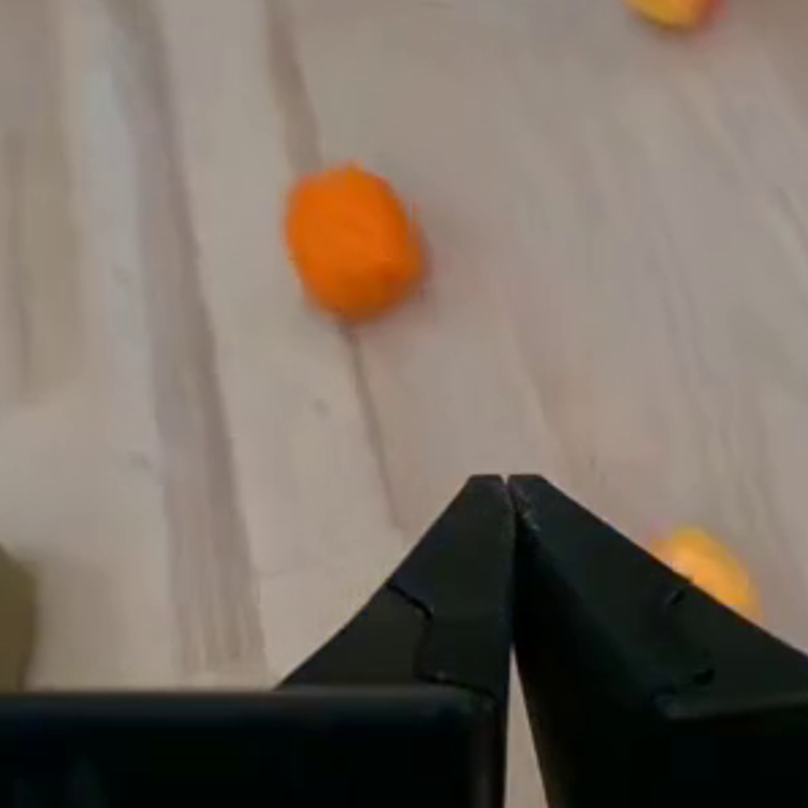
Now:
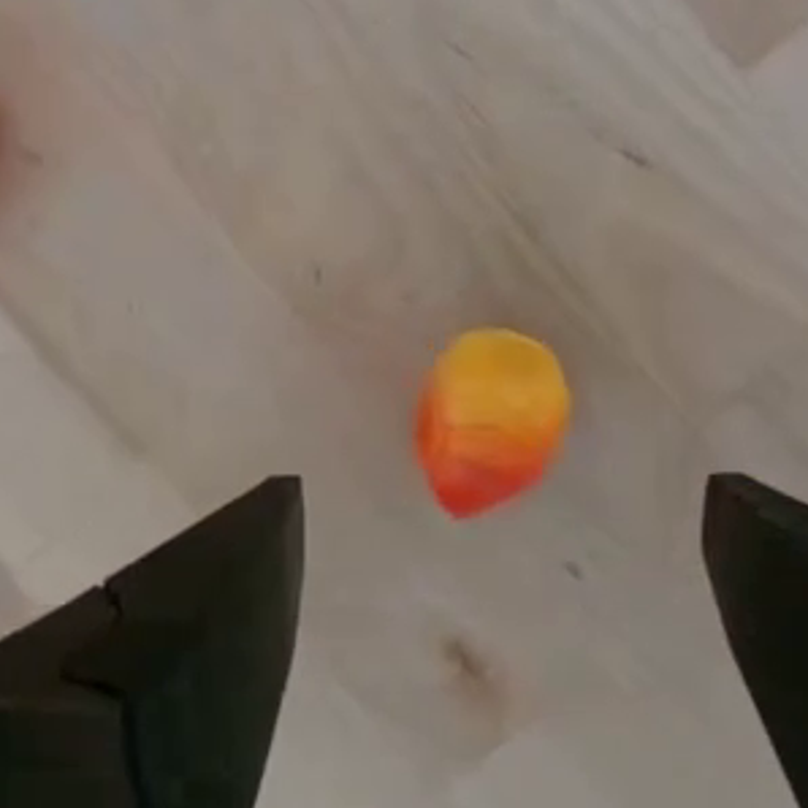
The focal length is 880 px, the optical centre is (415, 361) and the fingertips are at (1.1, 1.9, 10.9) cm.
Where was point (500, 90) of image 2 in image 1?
[777, 390]
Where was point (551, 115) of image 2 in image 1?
out of view
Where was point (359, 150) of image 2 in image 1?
[660, 393]
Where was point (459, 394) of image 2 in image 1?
[678, 556]
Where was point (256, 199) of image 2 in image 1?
[570, 392]
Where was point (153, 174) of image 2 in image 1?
[507, 348]
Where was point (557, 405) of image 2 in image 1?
[746, 598]
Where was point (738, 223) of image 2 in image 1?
out of view
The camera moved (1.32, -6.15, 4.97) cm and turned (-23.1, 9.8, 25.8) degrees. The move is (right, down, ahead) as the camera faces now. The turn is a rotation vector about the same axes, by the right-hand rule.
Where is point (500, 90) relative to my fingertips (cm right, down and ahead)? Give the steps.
Same point in image 1: (777, 390)
Lens distortion: small
Corrected for the turn = (777, 390) rotated by (23.1, -9.8, -25.8) degrees = (535, -102)
Parallax in y = -102 - 90 = -192 px
Pixels from centre = -102 - 361 = -463 px
Depth = (focal length × move down - pixels from centre × move ahead) / parallax = (880 × (-6.15) - (-463) × 4.97) / (-192) = (-5412 - (-2301.11)) / (-192) = -3110.89 / (-192) = 16.2 cm
Right of the camera = (x - centre x) × depth / focal length = (500 - 415) × 16.2 / 880 = 1.6 cm
Down from the camera = (y - centre y) × depth / focal length = (90 - 361) × 16.2 / 880 = -5.0 cm
From the fingertips = (right, down, depth) - fingertips = (1.6, -5.0, 16.2) - (1.1, 1.9, 10.9) = (0.5, -6.9, 5.3) cm
Between the fingers? no
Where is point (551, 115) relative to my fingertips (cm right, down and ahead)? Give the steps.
Same point in image 1: out of view, so can't triangulate
Depth ≈ 15.9 cm
Right of the camera = (x - centre x) × depth / focal length = (551 - 415) × 15.9 / 880 = 2.5 cm
Down from the camera = (y - centre y) × depth / focal length = (115 - 361) × 15.9 / 880 = -4.4 cm
From the fingertips = (right, down, depth) - fingertips = (2.5, -4.4, 15.9) - (1.1, 1.9, 10.9) = (1.4, -6.3, 5.0) cm
Between the fingers? no
